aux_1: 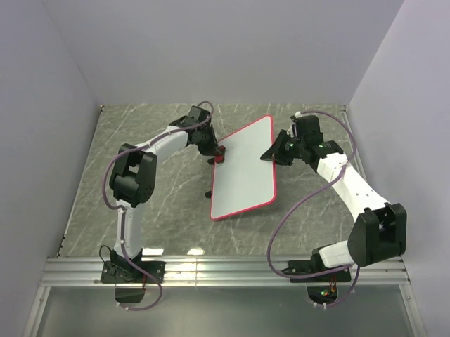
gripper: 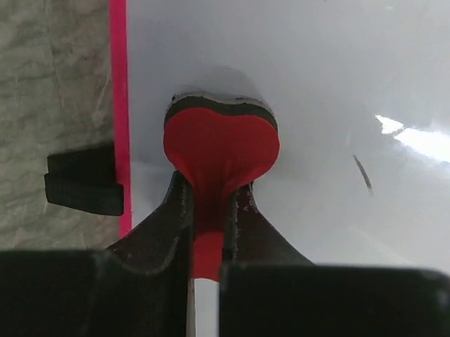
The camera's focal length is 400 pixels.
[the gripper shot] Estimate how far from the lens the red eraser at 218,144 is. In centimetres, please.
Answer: 12.5
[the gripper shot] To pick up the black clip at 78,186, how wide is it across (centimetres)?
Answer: 2.7
